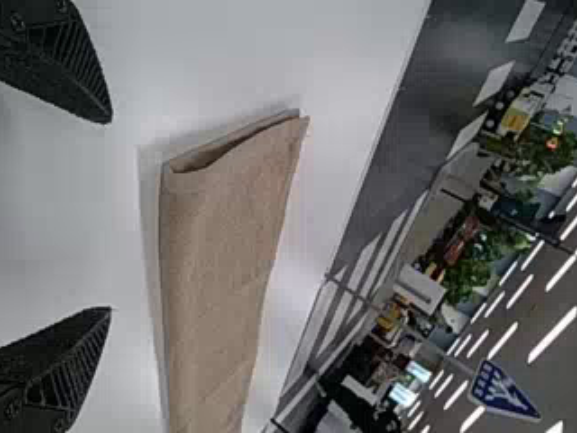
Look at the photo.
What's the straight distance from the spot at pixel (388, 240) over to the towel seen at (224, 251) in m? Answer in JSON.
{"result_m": 5.66}

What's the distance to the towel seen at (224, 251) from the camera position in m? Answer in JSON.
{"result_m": 0.37}

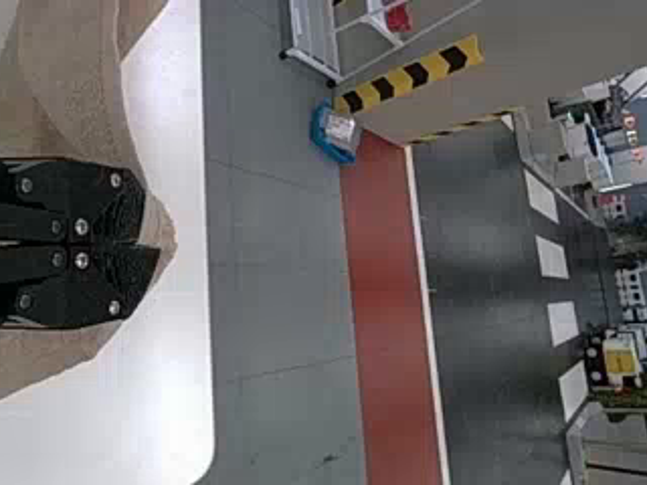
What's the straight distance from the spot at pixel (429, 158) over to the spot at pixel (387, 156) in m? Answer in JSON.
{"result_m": 0.73}

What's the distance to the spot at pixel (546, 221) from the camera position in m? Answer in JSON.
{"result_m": 6.79}

